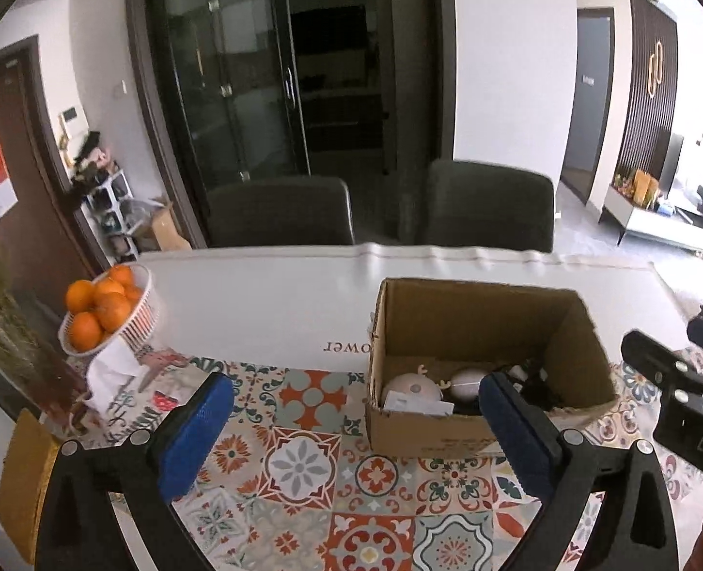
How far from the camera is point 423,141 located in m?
1.409

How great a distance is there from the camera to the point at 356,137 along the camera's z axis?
9.741ft

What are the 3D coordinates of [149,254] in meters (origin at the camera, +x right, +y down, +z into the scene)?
(-0.566, -0.089, 0.696)

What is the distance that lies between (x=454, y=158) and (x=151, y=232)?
5.558ft

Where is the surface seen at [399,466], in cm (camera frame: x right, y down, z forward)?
(5.6, 21.4, 30.3)

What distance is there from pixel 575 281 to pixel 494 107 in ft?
3.162

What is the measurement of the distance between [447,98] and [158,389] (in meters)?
1.365

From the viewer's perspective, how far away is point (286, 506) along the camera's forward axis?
0.271 metres

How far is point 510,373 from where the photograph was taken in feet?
1.084

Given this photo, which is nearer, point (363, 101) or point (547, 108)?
point (547, 108)

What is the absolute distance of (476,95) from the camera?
1013 millimetres

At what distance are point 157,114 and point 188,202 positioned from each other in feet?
2.000

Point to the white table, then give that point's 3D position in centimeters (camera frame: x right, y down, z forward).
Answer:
(273, 291), at (-14.7, 1.2, 54.5)

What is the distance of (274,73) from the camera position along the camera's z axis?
1129mm

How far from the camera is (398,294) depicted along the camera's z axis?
324 millimetres

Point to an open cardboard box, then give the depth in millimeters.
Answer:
(475, 316), 327 millimeters

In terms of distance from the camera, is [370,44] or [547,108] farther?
[370,44]

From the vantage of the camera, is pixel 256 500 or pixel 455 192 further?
pixel 455 192

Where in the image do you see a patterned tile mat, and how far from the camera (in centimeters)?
(340, 484), 29.2 centimeters

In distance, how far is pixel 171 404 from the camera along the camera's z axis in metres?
0.337
